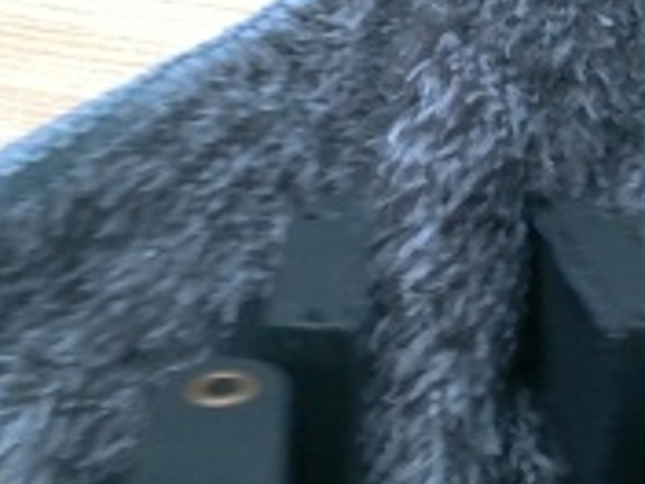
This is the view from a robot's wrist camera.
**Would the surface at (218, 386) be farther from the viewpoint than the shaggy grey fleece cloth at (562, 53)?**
No.

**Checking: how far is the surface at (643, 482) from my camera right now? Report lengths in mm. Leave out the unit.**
74

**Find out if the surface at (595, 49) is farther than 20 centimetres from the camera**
No.

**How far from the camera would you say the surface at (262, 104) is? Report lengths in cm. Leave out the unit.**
11.7

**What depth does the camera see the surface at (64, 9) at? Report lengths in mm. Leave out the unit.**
155

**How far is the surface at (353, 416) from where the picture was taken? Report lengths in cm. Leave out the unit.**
7.6

